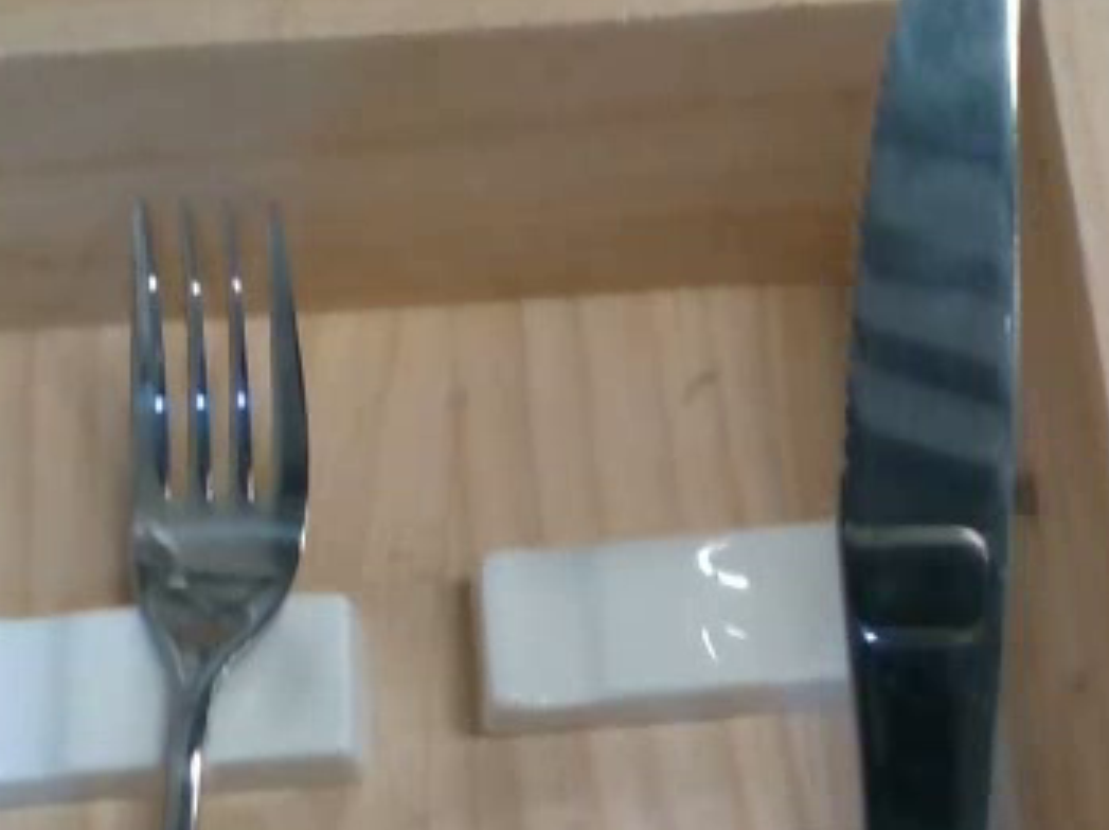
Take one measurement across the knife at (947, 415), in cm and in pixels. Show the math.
Physical span: about 1.3 cm
Edges: (848, 409), (1013, 419)
Span in pixels = sqrt((1013 - 848)^2 + (419 - 409)^2) = 165 px
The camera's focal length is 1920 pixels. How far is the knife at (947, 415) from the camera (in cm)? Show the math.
Distance from the camera = focal length * physical span / span in pixels = 1920 * 1.3 / 165 = 15.1 cm
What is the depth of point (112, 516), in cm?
37.1
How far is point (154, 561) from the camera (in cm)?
34.0
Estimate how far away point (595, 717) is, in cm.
35.0
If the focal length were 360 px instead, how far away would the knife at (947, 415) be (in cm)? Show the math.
Distance from the camera = focal length * physical span / span in pixels = 360 * 1.3 / 165 = 2.8 cm
